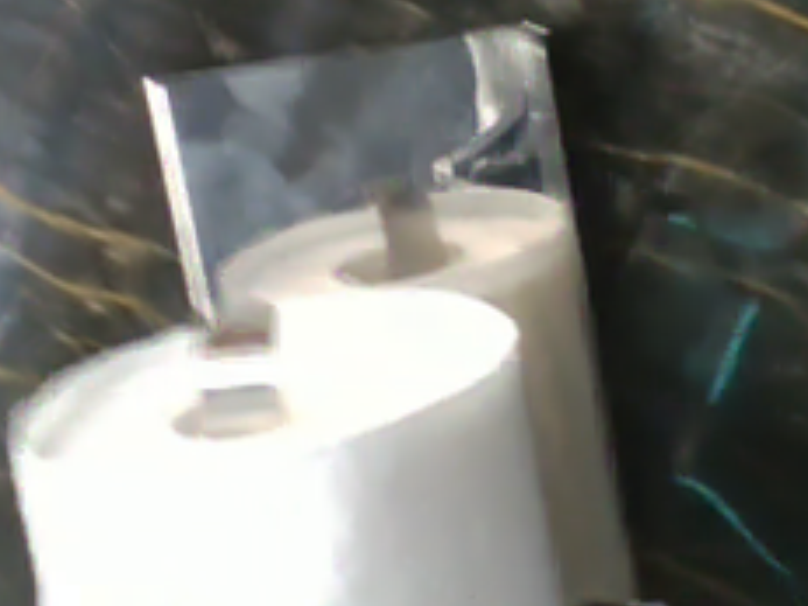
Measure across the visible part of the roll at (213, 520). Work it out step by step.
Physical size ≈ 9.6 cm
Endpoints: (32, 554), (534, 462)
Size in the image = √((534 - 32)² + (554 - 462)²) = 510 px
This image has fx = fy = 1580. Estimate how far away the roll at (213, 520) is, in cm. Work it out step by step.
Distance = focal length × physical size / size in the image = 1580 × 9.6 / 510 = 29.7 cm
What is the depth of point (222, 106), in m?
0.37
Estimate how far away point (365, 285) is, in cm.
36.3
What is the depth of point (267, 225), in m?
0.38
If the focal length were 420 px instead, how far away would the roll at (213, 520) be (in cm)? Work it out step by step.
Distance = focal length × physical size / size in the image = 420 × 9.6 / 510 = 7.9 cm
